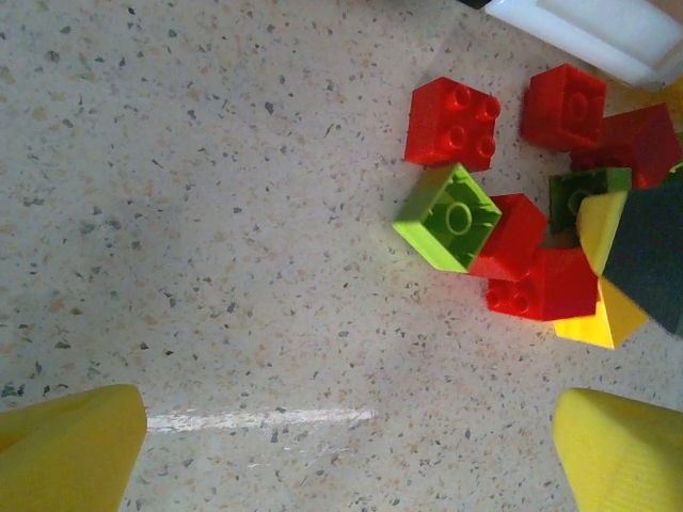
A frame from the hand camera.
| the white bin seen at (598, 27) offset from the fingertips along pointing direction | 137 millimeters |
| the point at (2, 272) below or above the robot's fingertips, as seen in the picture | Above |
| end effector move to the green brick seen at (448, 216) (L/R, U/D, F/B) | Right by 40 millimeters; up by 11 millimeters; forward by 89 millimeters |
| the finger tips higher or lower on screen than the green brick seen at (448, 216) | Lower |
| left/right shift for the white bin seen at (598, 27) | Right by 107 millimeters |
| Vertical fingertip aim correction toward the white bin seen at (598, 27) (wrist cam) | Up |
